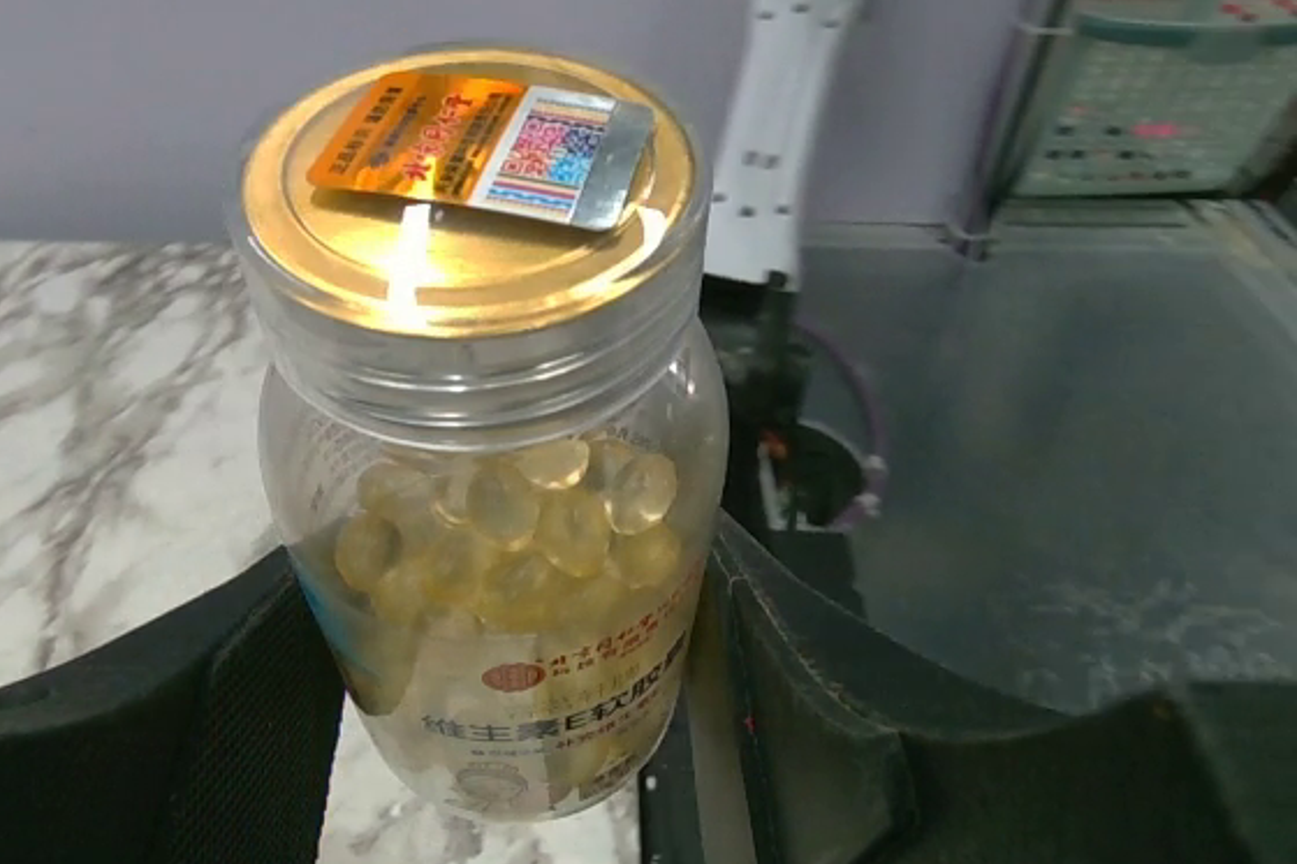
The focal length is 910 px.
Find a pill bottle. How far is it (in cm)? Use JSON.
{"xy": [492, 432], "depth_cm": 7.0}
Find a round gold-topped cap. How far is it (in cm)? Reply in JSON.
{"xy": [378, 262], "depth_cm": 6.3}
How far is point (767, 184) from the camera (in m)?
0.45
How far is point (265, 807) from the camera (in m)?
0.10
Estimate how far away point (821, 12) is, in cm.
46.1
